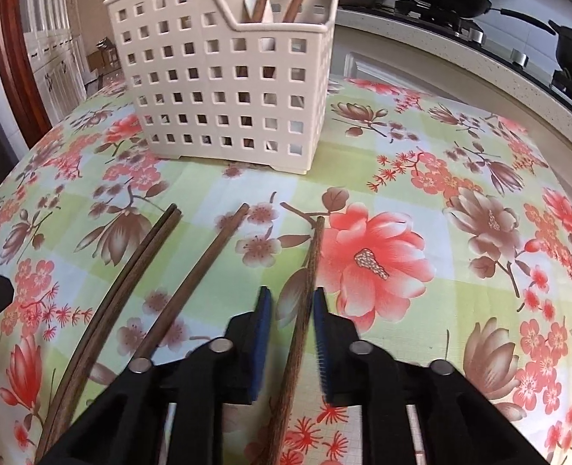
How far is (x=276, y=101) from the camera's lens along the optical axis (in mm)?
147

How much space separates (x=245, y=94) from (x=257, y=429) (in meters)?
0.183

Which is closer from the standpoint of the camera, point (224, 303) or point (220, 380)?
point (220, 380)

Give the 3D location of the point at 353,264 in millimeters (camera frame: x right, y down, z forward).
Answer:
(38, 18, 146)

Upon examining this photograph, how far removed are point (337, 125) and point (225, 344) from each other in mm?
226

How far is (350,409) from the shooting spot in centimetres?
9.9

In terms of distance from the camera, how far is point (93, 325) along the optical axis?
0.382 ft

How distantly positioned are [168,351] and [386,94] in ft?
1.197

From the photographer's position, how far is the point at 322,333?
89mm

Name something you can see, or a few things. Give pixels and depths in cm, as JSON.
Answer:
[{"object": "cream perforated utensil holder", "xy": [228, 72], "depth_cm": 13.6}, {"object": "floral tablecloth", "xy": [443, 250], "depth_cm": 15.2}]

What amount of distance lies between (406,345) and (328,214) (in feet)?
0.306

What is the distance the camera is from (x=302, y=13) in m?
0.151

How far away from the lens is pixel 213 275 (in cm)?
14.2

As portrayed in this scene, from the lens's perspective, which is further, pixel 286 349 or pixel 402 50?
pixel 402 50

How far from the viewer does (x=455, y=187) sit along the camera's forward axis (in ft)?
0.623

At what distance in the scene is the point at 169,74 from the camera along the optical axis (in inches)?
5.67

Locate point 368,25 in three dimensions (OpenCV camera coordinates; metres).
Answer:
(0.168, -0.432, 0.407)

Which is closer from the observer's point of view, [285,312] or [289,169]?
[285,312]
